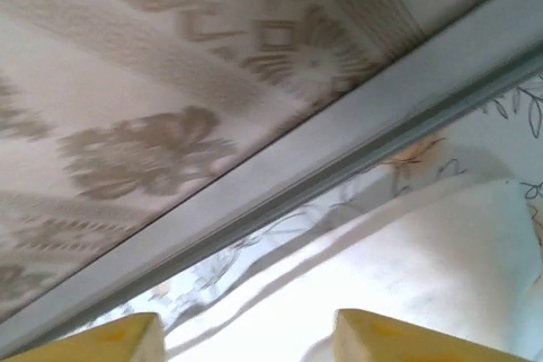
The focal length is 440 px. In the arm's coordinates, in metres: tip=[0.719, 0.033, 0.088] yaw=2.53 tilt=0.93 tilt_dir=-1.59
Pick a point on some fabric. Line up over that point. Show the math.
Fabric: pixel (444, 259)
Spot straight below the gripper: (355, 317)
Gap right in the picture ≈ 0.028 m
Gap up in the picture ≈ 0.016 m
Picture right, in the arm's axes = (cos(yaw), sin(yaw)) = (cos(2.53), sin(2.53)) = (-0.819, 0.574)
Picture up, in the arm's axes = (-sin(yaw), cos(yaw)) = (-0.574, -0.819)
Move = gap right × picture right + gap up × picture up = 0.028 × (-0.819, 0.574) + 0.016 × (-0.574, -0.819) = (-0.032, 0.003) m
New position = tip + move = (0.719, 0.033) + (-0.032, 0.003) = (0.687, 0.036) m
Distance to move = √((-0.032)² + 0.003²) = 0.032 m
Lined up before the move (within 0.02 m)? 0.032 ≥ 0.02, so no
